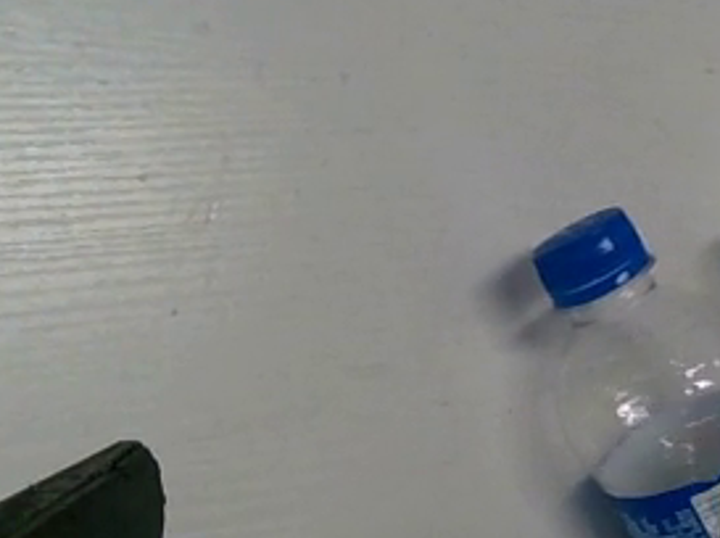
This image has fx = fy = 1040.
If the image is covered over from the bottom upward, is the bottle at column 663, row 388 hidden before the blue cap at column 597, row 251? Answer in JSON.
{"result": "yes"}
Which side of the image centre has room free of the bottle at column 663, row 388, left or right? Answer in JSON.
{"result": "left"}
